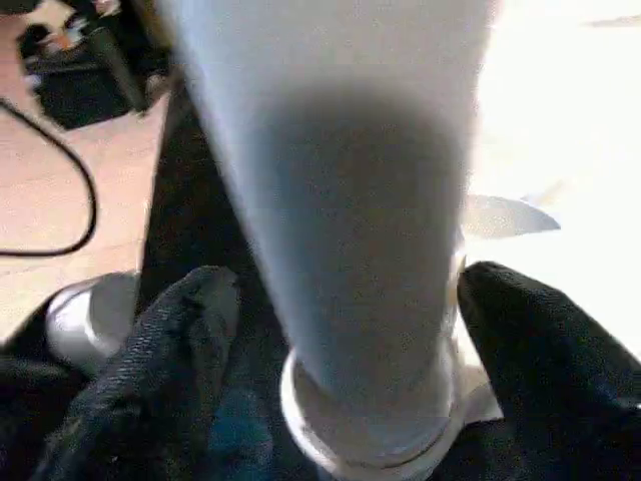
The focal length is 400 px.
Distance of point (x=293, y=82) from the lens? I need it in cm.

Somewhere near 5.4cm.

